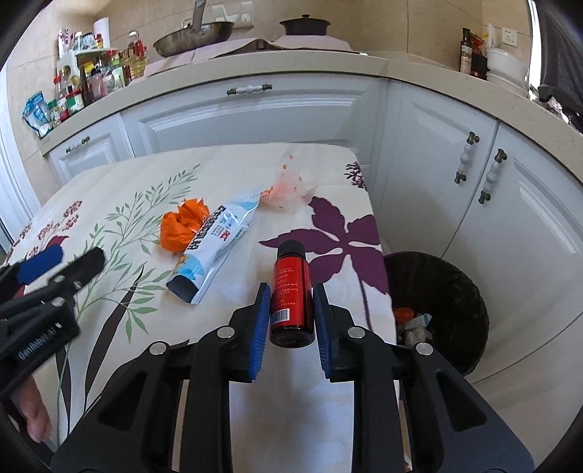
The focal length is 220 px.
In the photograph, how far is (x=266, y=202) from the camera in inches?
9.26

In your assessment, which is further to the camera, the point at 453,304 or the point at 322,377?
the point at 453,304

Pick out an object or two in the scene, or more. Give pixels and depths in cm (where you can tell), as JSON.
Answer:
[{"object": "black trash bin", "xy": [441, 309], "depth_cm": 39.4}, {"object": "blue-and-white snack pouch", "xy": [215, 243], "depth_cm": 15.3}, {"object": "crumpled orange wrapper", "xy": [183, 226], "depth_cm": 16.8}, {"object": "small red bottle", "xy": [291, 287], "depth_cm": 11.5}, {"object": "black pot", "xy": [304, 26]}, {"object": "wok", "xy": [192, 36]}]

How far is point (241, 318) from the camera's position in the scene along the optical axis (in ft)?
0.29

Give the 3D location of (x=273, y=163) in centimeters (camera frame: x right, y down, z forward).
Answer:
(-2.6, -10.1, 30.6)

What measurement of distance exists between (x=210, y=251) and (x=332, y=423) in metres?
0.13

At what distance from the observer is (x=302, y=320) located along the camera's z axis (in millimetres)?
98

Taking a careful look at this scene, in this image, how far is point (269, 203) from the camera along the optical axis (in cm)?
22.0

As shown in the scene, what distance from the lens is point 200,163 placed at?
1.069ft

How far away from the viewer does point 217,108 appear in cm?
51.5

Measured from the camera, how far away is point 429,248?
0.53 m

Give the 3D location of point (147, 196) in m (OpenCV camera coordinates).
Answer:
(-0.203, -0.054, 0.264)

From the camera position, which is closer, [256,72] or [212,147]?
[212,147]

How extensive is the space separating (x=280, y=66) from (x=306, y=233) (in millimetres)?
498

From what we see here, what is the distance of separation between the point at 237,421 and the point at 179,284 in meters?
0.09

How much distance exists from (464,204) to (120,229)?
608 millimetres

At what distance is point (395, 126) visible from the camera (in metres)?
0.57

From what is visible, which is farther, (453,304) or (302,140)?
(302,140)
